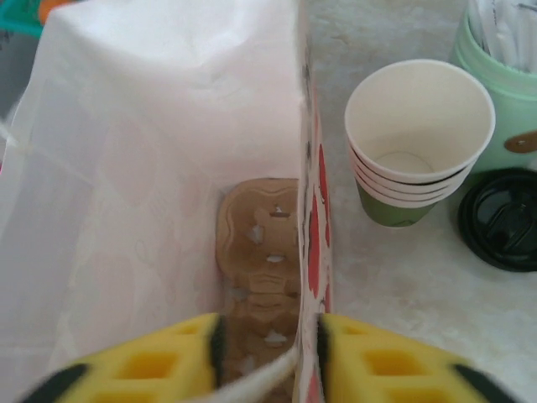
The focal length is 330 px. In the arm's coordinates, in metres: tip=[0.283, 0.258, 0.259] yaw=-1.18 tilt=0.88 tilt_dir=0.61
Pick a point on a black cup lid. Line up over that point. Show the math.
Black cup lid: pixel (502, 220)
Going straight down, the gripper lands at: (336, 339)
Gap right in the image ~ 0.159 m
Gap up in the image ~ 0.098 m
Image right, in the arm's axes = (cos(yaw), sin(yaw)) = (cos(-1.18), sin(-1.18)) = (0.381, -0.925)
Image up, in the arm's axes = (-sin(yaw), cos(yaw)) = (0.925, 0.381)
Move = gap right * image right + gap up * image up = 0.159 * (0.381, -0.925) + 0.098 * (0.925, 0.381) = (0.151, -0.110) m
Goal = tip + move = (0.283, 0.258) + (0.151, -0.110) = (0.434, 0.148) m
Distance to move = sqrt(0.151**2 + (-0.110)**2) = 0.187 m
Lined up before the move (within 0.02 m)? 0.187 >= 0.02, so no
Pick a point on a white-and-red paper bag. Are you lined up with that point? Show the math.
White-and-red paper bag: pixel (151, 126)
Going straight down, the gripper lands at: (336, 339)
Gap right in the image ~ -0.092 m
Gap up in the image ~ 0.126 m
Image right, in the arm's axes = (cos(yaw), sin(yaw)) = (cos(-1.18), sin(-1.18)) = (0.381, -0.925)
Image up, in the arm's axes = (-sin(yaw), cos(yaw)) = (0.925, 0.381)
Move = gap right * image right + gap up * image up = -0.092 * (0.381, -0.925) + 0.126 * (0.925, 0.381) = (0.081, 0.133) m
Goal = tip + move = (0.283, 0.258) + (0.081, 0.133) = (0.364, 0.391) m
Distance to move = sqrt(0.081**2 + 0.133**2) = 0.156 m
Lined up (within 0.02 m)? 0.156 >= 0.02, so no
